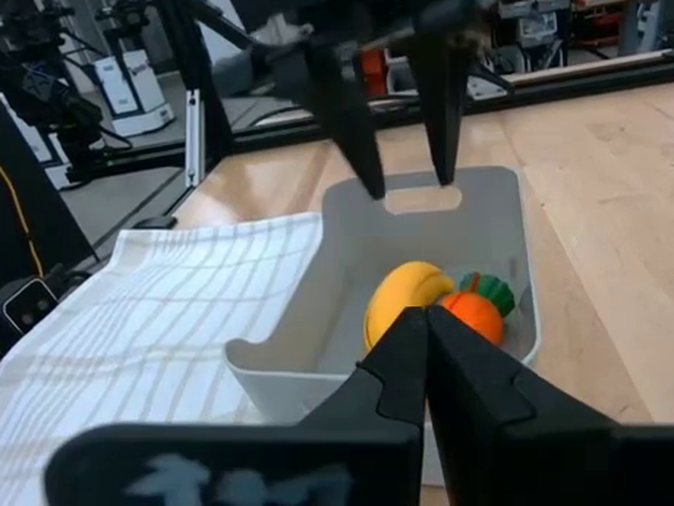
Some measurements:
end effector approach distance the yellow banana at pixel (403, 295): 176 mm
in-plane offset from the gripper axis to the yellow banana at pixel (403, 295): right: 6 mm, down: 78 mm
